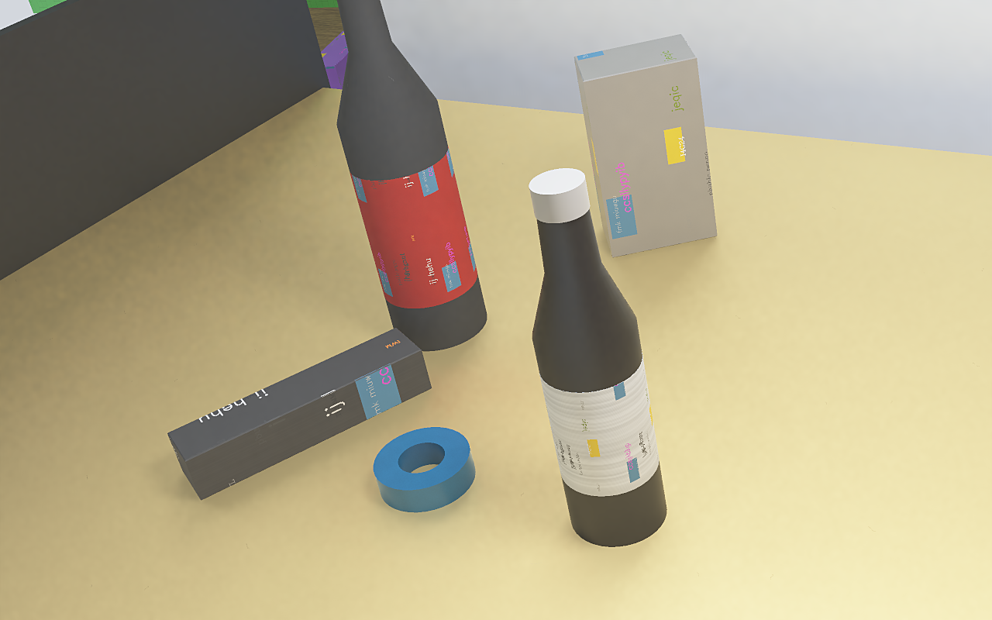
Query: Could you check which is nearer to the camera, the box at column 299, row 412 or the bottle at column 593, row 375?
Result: The bottle
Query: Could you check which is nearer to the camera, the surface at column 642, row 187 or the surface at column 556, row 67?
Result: The surface at column 642, row 187
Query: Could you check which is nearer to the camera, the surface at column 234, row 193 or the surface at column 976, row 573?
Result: The surface at column 976, row 573
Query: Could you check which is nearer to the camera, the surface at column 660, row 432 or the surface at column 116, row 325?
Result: The surface at column 660, row 432
